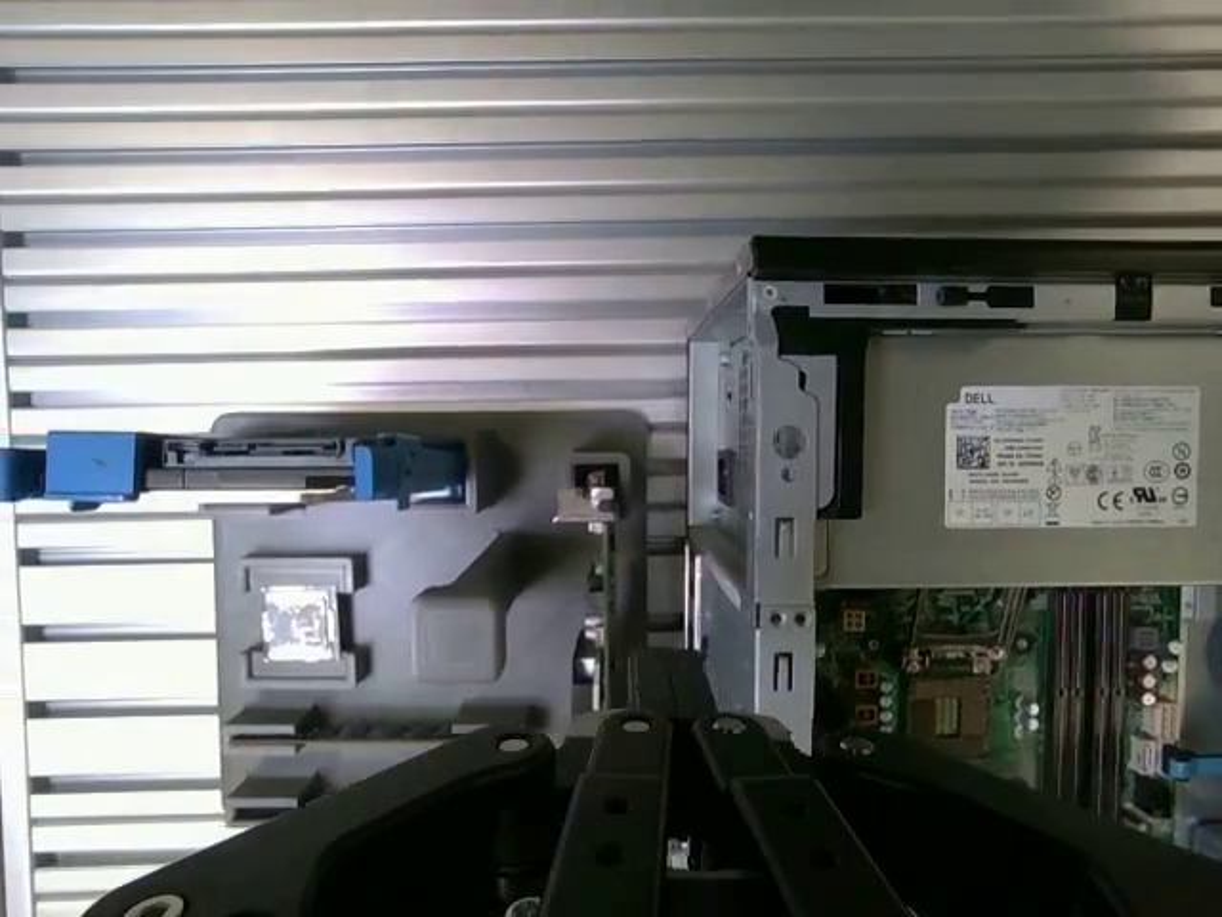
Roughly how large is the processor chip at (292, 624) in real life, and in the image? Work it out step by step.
Real size ≈ 3.6 cm
Edge pixels: (262, 624), (337, 624)
Size in the image = 337 − 262 = 75 px
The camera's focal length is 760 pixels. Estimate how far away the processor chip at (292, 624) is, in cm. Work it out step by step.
Distance from the camera = focal length × real size ÷ size in the image = 760 × 3.6 ÷ 75 = 36.5 cm
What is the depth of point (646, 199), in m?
0.372
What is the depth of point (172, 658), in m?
0.383
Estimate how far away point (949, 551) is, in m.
0.227
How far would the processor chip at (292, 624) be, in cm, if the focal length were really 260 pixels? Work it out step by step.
Distance from the camera = focal length × real size ÷ size in the image = 260 × 3.6 ÷ 75 = 12.5 cm
